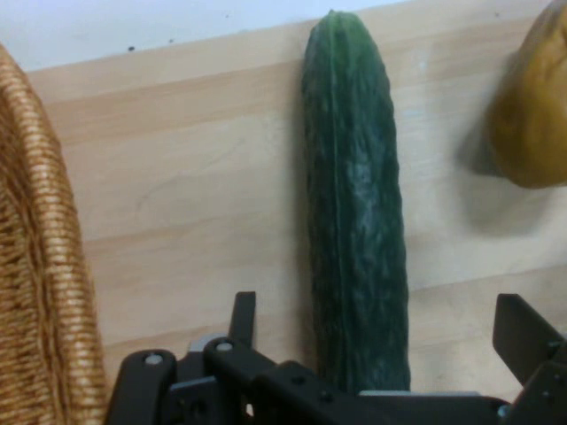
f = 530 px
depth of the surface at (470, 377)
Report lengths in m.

It's about 0.230 m away.

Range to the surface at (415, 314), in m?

Its depth is about 0.237 m.

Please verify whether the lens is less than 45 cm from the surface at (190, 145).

yes

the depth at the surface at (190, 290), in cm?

Approximately 24.3 cm.

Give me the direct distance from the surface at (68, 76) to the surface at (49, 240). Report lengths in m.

Estimated: 0.130 m.

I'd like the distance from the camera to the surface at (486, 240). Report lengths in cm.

Estimated at 24.2 cm.

